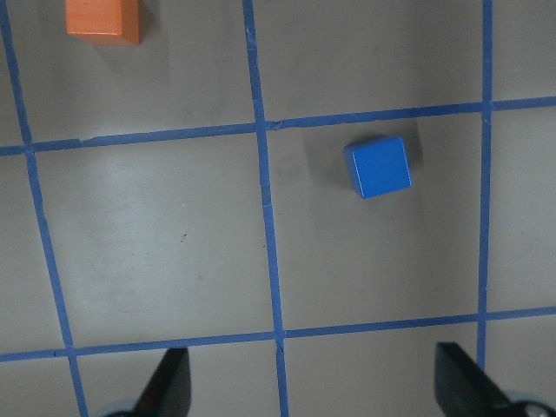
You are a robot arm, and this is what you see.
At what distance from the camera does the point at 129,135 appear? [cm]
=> The point at 129,135 is at a depth of 42.3cm.
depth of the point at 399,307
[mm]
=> The camera is separated from the point at 399,307 by 467mm.
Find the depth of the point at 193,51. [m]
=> Looking through the camera, the point at 193,51 is about 0.406m away.
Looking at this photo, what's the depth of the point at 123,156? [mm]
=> The point at 123,156 appears at a camera distance of 427mm.
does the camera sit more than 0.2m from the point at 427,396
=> Yes.
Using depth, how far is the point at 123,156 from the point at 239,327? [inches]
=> distance from the point at 123,156 to the point at 239,327 is roughly 9.1in
